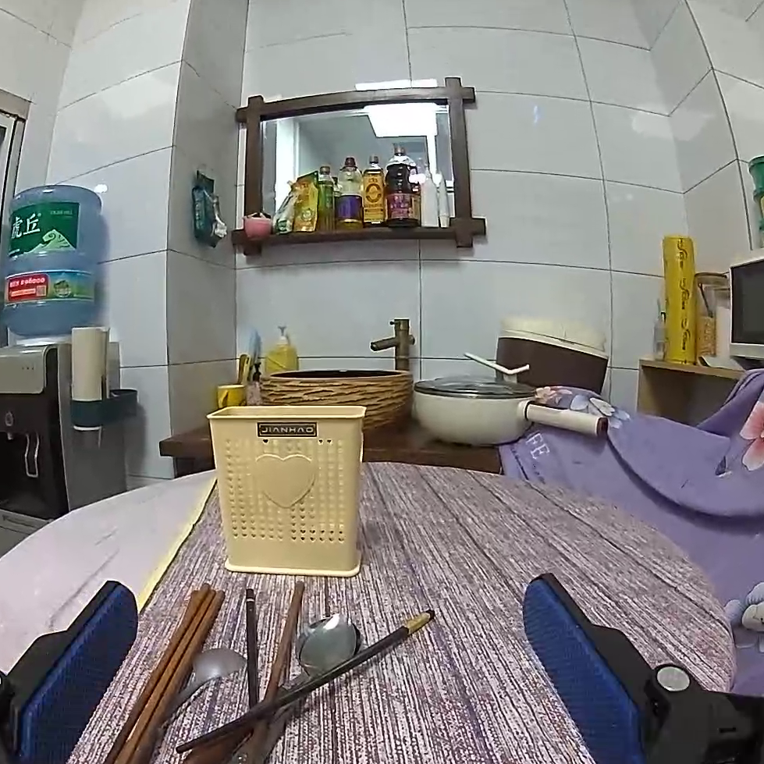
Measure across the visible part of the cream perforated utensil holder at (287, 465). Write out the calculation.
True size ≈ 13.2 cm
Edges: (218, 490), (358, 490)
Size in pixels = 358 − 218 = 140 px
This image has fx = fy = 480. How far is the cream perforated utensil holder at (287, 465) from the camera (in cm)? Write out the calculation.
Depth = focal length × true size ÷ size in pixels = 480 × 13.2 ÷ 140 = 45.3 cm
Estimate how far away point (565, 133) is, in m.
1.142
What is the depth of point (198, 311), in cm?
127.9
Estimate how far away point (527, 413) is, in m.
0.939
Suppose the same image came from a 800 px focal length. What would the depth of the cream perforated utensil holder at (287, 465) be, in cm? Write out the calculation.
Depth = focal length × true size ÷ size in pixels = 800 × 13.2 ÷ 140 = 75.4 cm
